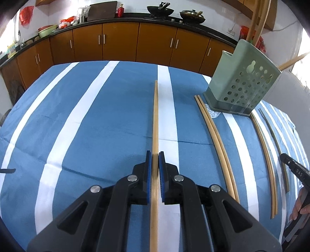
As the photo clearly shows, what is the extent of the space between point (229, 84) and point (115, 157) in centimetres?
19.8

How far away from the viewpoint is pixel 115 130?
14.4 centimetres

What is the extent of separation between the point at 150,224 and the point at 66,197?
0.290 ft

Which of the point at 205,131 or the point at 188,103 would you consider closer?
the point at 205,131

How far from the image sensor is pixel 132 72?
240mm

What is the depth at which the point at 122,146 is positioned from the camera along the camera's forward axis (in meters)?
0.13

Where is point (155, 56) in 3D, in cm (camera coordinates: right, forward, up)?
(1.4, 112.1, 75.3)

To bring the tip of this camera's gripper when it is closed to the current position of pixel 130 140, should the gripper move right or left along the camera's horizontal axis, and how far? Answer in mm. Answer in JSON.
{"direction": "left", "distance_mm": 28}

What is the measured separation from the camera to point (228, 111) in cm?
20.8

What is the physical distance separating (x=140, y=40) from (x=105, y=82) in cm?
109.3

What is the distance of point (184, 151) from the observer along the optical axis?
0.458 feet

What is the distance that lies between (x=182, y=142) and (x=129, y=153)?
6.7cm

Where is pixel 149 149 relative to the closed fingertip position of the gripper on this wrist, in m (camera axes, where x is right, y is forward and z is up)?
(-0.007, 0.005, 0.009)

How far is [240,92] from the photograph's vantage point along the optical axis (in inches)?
6.64

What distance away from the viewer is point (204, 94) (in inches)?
8.94

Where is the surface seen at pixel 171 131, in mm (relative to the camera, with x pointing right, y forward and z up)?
(23, 157, -7)

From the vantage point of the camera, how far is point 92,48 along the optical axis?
37.84 inches

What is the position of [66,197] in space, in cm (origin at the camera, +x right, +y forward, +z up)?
(-9.0, 8.0, -7.3)

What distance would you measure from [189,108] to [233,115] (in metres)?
0.11

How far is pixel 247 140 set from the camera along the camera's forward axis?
0.17 m

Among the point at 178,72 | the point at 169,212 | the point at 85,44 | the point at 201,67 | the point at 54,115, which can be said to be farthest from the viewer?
the point at 201,67

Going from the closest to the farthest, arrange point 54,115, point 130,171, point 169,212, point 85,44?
point 169,212
point 130,171
point 54,115
point 85,44

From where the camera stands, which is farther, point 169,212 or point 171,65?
point 171,65

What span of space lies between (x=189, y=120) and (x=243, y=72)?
0.12 meters

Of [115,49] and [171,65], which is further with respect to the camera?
[171,65]

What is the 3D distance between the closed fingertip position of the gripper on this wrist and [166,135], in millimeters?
34

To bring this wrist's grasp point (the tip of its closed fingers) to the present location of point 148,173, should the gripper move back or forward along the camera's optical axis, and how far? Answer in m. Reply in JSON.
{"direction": "back", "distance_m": 0.050}
